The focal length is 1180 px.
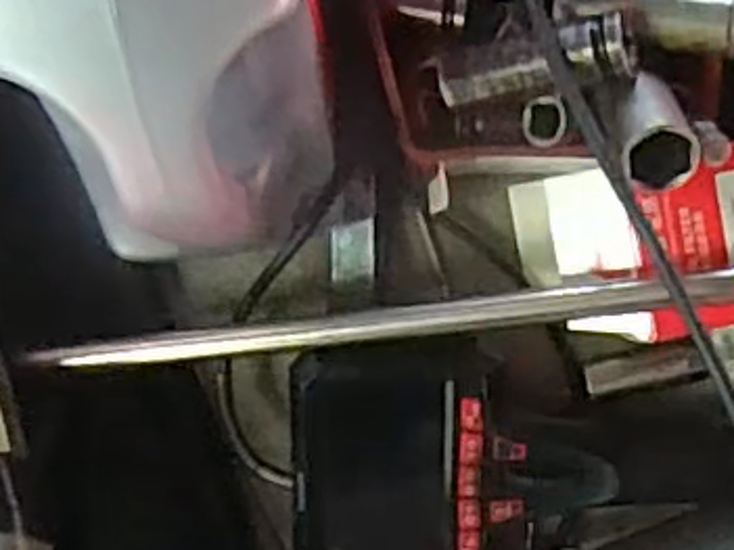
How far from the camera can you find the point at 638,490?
0.562 meters

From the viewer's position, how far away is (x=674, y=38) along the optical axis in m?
0.476

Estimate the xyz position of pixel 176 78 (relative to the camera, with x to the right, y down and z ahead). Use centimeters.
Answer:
(-5.7, -6.0, 37.0)

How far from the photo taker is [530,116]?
0.497m

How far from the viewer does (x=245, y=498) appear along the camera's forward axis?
1.967 feet

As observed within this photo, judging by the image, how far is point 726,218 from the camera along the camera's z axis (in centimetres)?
50.5

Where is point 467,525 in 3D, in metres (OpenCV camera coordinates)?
(0.048, 0.118, 0.548)

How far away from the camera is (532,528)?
58.4 cm

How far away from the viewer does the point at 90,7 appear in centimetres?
35.6

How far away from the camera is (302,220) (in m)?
0.533

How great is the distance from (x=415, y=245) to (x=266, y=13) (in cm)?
23.1

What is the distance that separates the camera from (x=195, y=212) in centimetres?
40.6

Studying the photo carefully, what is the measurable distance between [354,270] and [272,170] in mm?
95

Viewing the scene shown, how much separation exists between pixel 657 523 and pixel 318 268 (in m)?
0.212

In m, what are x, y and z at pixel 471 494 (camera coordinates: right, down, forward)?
(0.049, 0.102, 0.543)
